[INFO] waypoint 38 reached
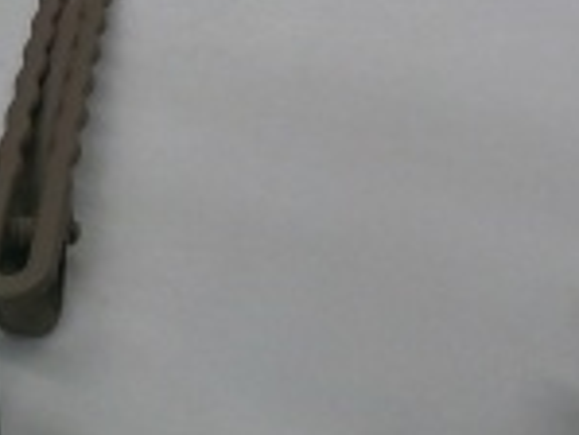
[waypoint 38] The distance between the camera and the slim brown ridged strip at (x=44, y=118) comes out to 12 cm.
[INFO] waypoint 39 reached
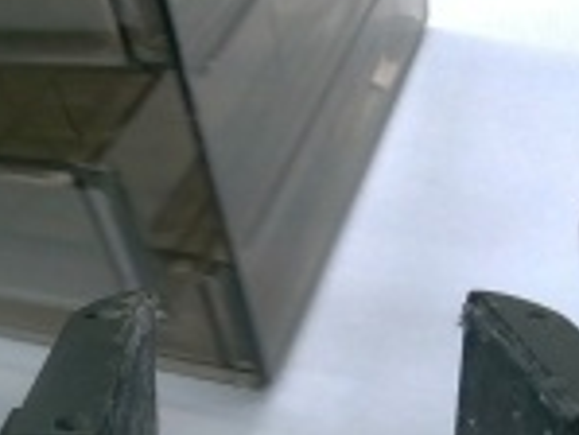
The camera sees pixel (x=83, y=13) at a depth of 11 cm.
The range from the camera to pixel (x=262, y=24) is 14 cm.
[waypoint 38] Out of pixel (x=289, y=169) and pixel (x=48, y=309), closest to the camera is pixel (x=48, y=309).
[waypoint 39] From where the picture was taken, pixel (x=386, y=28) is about 21 cm away.
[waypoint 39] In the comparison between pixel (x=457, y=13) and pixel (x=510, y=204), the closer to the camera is pixel (x=510, y=204).
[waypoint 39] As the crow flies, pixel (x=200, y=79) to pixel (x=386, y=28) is 10 cm.
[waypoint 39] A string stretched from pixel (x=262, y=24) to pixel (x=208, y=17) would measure 2 cm.
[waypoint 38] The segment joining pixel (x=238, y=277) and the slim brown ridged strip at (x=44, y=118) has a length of 4 cm.
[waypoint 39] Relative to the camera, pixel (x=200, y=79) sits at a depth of 12 cm.
